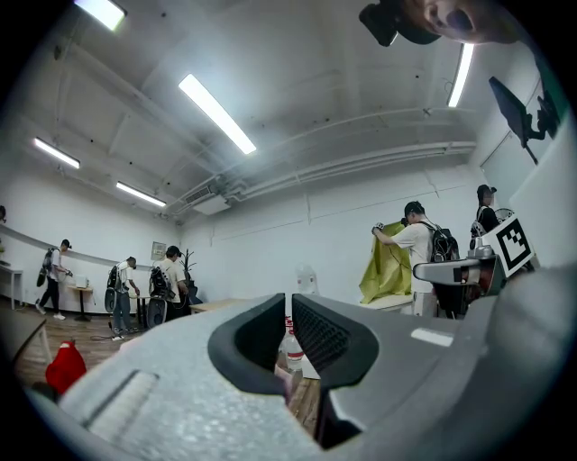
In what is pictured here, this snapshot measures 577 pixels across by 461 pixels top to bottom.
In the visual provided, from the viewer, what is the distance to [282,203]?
2.933 metres

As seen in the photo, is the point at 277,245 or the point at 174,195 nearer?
the point at 277,245

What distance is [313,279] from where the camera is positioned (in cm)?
208.5

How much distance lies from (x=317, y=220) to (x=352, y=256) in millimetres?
897

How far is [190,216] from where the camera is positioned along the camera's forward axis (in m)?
4.253

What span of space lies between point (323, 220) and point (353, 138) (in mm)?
1947

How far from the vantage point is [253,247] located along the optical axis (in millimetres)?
2898

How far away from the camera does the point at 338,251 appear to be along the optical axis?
223.1 cm

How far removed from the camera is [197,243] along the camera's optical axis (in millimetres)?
3732

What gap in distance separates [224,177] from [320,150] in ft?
6.954

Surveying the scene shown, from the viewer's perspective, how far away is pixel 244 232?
3.112 meters

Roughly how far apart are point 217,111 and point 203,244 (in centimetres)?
350.4

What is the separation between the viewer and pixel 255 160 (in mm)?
2844

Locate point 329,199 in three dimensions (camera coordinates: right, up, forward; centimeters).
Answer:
(80.5, 55.3, 255.3)

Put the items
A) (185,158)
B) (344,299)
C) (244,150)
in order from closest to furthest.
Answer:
(244,150), (344,299), (185,158)

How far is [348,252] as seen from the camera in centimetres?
216.4

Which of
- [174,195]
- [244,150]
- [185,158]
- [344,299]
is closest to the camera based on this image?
[244,150]

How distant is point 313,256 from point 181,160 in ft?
11.220

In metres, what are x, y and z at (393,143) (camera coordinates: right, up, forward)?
(2.199, 1.762, 2.144)

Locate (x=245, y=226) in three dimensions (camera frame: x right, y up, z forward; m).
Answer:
(-1.010, 0.030, 3.151)

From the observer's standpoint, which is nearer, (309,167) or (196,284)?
(309,167)

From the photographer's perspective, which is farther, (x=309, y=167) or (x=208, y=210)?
(x=208, y=210)

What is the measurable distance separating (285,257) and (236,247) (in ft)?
4.213
